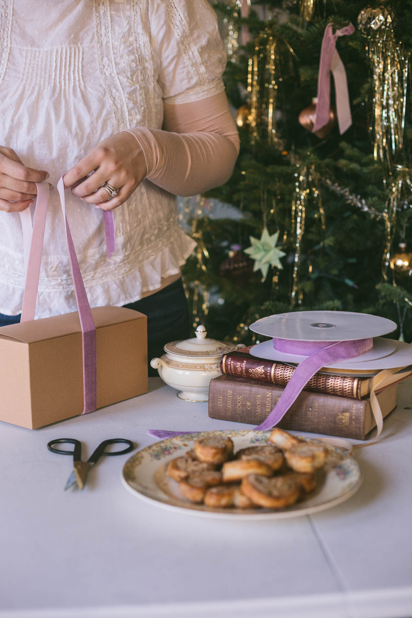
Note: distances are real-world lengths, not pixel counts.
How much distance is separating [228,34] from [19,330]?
1588 mm

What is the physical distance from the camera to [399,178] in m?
1.46

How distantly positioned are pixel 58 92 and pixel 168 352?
463 mm

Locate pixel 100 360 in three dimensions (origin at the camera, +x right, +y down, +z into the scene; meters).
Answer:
(-0.15, 0.08, 0.80)

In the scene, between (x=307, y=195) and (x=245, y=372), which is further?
(x=307, y=195)

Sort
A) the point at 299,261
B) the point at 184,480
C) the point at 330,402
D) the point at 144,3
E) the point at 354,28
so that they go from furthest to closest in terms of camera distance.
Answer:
the point at 299,261 → the point at 354,28 → the point at 144,3 → the point at 330,402 → the point at 184,480

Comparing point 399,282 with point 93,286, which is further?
point 399,282

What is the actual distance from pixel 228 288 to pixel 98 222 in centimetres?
97

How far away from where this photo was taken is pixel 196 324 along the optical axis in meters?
2.12

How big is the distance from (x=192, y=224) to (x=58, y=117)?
45.2 inches

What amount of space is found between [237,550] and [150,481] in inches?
4.4

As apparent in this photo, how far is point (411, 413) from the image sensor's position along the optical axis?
0.77m

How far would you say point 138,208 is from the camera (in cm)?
99

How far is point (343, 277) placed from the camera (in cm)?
172

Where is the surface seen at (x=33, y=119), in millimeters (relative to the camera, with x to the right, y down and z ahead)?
(-281, -309, 886)

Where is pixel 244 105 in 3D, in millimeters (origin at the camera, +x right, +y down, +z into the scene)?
(132, -691, 1845)

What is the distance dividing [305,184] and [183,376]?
3.24ft

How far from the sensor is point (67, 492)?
0.54m

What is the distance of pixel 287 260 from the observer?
1.91 m

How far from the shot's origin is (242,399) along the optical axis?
72 cm

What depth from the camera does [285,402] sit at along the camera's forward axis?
0.66m

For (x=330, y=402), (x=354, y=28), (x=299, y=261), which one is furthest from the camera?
(x=299, y=261)

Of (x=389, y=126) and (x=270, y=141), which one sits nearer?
(x=389, y=126)
